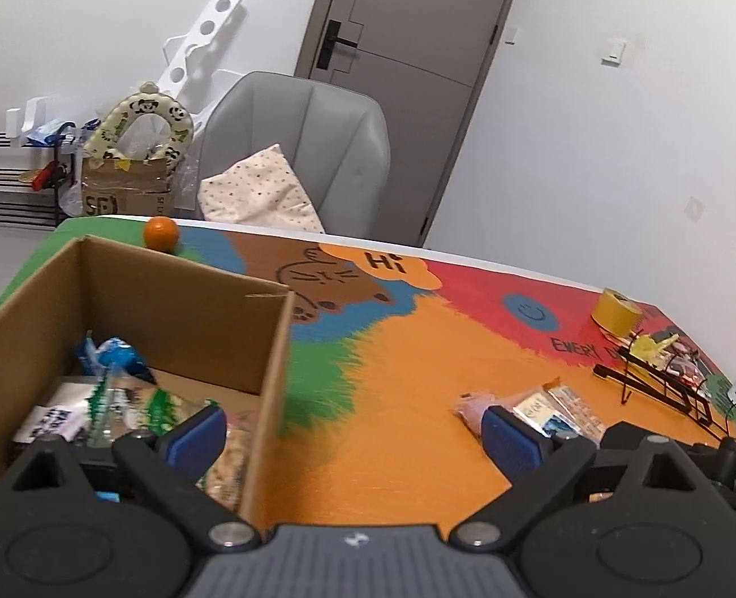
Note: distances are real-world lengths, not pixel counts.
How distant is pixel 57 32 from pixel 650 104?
2.313 metres

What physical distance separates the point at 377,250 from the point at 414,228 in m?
1.708

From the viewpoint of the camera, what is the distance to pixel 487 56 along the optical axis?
1.774 meters

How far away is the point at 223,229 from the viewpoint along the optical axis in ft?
1.702

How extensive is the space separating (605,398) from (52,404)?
1.795 feet

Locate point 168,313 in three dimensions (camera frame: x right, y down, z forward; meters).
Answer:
(-0.134, 0.009, 0.262)

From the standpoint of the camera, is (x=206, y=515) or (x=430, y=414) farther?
(x=430, y=414)

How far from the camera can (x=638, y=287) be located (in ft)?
3.214

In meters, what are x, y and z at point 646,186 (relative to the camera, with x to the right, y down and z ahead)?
(0.779, -0.317, 0.965)

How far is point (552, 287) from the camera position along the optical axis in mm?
695

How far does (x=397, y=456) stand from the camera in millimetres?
302

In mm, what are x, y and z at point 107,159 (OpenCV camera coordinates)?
(-1003, -551, 1349)

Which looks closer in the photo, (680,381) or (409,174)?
(680,381)

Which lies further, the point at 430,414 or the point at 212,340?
the point at 430,414

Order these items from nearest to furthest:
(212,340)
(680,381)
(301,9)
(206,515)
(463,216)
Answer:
1. (206,515)
2. (212,340)
3. (680,381)
4. (301,9)
5. (463,216)

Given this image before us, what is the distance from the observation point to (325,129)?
102.4 cm

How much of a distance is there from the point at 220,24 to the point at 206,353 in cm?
168.5

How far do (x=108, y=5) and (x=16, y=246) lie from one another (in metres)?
1.153

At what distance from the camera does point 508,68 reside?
164.9cm

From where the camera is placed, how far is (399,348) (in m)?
0.418

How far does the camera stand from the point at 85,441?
174mm

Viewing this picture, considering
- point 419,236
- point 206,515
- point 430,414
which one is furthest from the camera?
point 419,236

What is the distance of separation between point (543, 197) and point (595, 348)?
1005 millimetres
